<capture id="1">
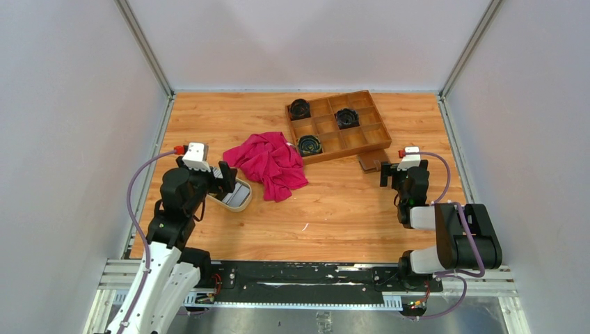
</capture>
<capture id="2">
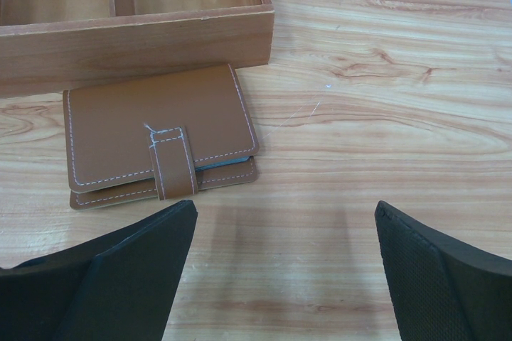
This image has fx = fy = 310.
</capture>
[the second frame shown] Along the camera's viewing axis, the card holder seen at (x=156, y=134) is 175 mm out.
